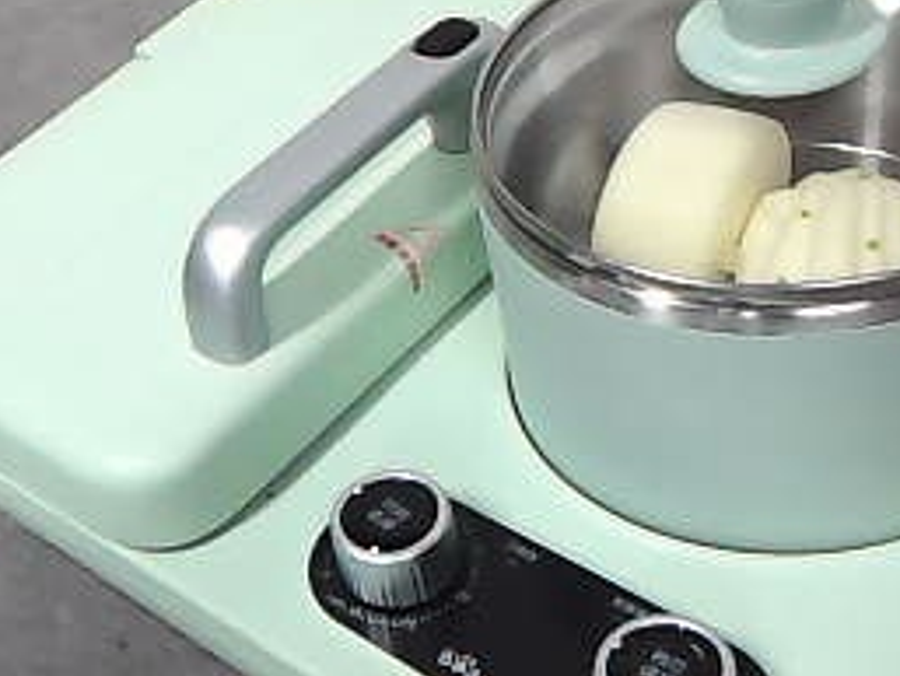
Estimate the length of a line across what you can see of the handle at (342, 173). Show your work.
Physical size ≈ 13.2 cm
Edges: (190, 326), (490, 26)
Apparent size = √((490 - 190)² + (326 - 26)²) = 424 px
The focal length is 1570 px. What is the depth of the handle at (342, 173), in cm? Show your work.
Depth = focal length · physical size / apparent size = 1570 · 13.2 / 424 = 48.9 cm
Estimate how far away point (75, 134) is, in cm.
55.6
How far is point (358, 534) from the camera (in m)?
0.420
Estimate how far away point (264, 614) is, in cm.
43.0
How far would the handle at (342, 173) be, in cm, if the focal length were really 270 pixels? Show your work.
Depth = focal length · physical size / apparent size = 270 · 13.2 / 424 = 8.4 cm
